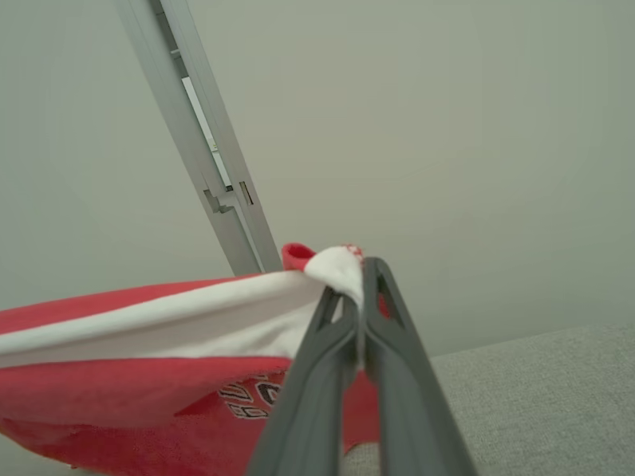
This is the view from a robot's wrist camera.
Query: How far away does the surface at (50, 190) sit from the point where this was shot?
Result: 59.2cm
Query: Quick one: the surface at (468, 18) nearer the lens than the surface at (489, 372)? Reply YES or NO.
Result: NO
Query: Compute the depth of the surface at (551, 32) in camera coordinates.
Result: 45.1cm
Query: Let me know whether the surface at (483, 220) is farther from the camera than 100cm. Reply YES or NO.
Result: NO
